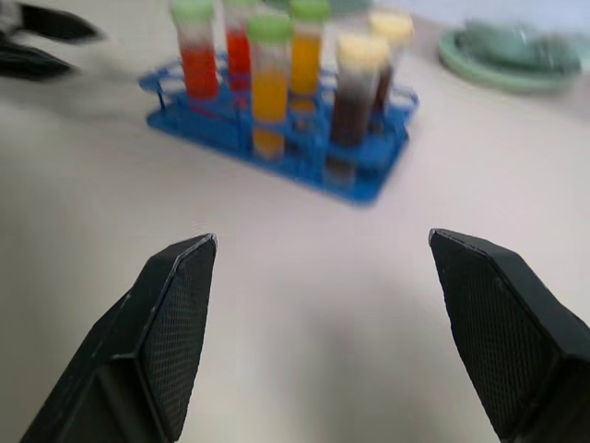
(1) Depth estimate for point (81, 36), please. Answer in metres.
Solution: ~0.329 m.
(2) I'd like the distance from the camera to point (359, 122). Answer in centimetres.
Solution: ~25.7 cm.
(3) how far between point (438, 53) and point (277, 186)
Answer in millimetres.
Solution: ~409 mm.
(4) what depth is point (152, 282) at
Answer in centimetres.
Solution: ~6.7 cm.
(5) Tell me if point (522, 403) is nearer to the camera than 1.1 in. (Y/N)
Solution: N.
